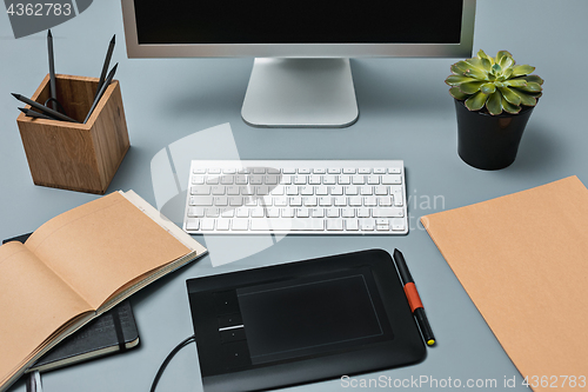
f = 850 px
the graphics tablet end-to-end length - 24.5 centimeters
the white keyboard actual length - 28.7 centimeters
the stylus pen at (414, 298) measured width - 1.3 centimeters
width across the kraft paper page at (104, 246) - 13.0 centimeters
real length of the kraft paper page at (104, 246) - 19.6 centimeters
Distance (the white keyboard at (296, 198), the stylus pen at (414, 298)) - 21.4 centimeters
